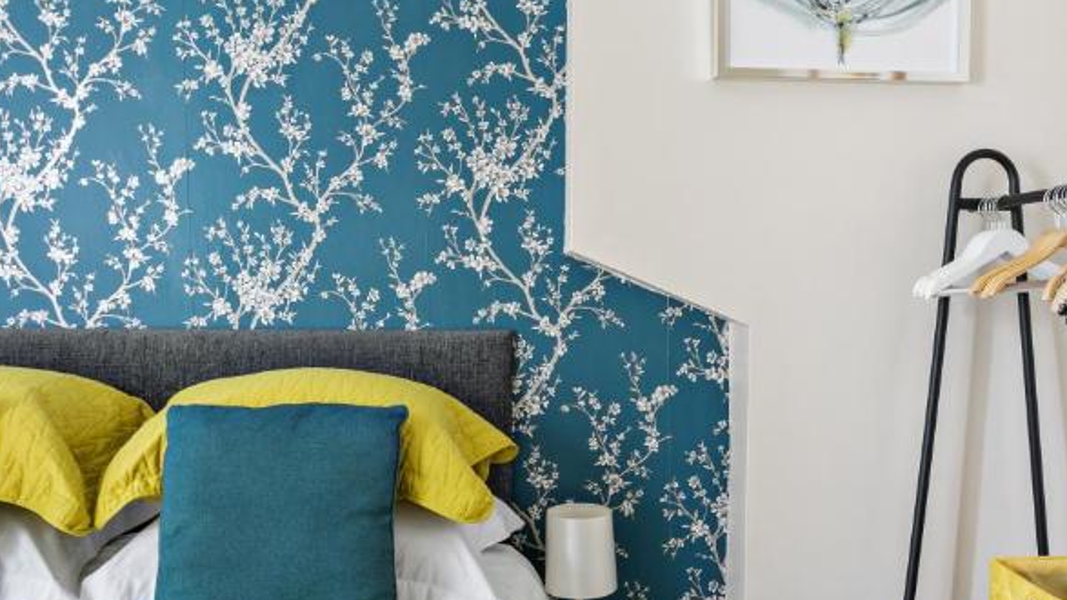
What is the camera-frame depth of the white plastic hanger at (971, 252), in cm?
203.3
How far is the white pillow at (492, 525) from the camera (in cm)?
225.2
